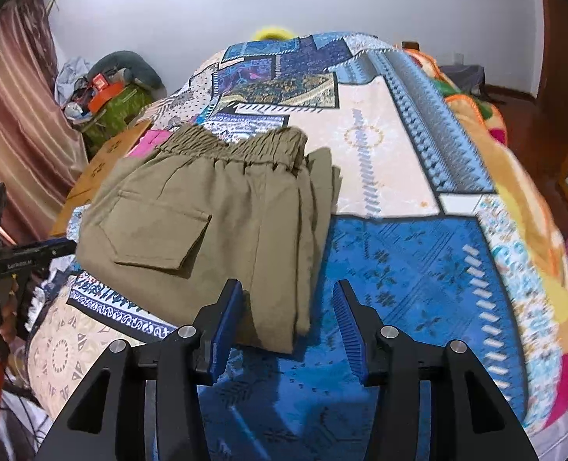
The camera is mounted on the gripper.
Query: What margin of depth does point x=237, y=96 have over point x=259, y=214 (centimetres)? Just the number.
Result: 19.8
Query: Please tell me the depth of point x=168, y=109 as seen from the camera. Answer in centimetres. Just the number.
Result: 61.5
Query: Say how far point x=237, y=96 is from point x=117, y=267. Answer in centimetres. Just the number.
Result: 33.7
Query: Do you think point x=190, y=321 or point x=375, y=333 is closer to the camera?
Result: point x=375, y=333
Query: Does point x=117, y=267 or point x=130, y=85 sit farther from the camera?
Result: point x=130, y=85
